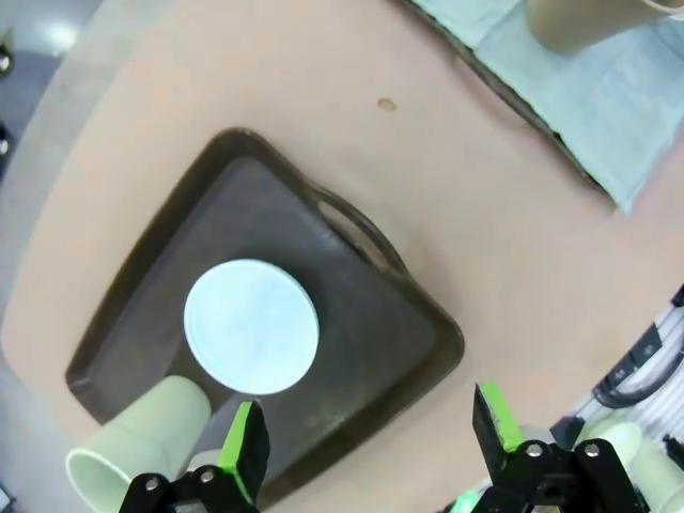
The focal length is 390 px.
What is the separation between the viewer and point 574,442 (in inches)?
19.89

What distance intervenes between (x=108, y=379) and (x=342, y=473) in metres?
0.30

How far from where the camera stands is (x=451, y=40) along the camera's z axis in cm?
28.3

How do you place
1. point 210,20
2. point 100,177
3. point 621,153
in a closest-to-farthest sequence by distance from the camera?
point 621,153 < point 210,20 < point 100,177

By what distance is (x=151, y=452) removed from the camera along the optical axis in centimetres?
26.0

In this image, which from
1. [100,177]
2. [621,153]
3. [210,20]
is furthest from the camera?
[100,177]

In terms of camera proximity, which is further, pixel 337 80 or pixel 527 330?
pixel 527 330

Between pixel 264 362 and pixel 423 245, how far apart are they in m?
0.17

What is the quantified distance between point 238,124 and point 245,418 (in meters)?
0.28

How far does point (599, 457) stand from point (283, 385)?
0.26m

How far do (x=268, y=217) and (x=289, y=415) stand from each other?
201 millimetres

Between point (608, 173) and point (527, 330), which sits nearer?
point (608, 173)

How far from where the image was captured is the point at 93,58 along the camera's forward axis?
0.32 metres

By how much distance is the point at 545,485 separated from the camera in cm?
7.9

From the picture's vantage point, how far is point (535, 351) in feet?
1.13

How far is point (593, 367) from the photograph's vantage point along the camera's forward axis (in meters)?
0.34

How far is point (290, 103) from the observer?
0.32 m

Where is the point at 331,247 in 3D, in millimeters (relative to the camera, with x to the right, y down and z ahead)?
(-9, -13, 335)

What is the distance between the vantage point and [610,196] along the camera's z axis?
277 mm

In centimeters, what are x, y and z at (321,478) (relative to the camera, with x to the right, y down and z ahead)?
(-2.4, 24.7, 40.0)

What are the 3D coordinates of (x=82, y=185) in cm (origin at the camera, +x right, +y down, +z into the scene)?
(-28.0, -8.4, 34.9)

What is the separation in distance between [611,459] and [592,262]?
303 mm
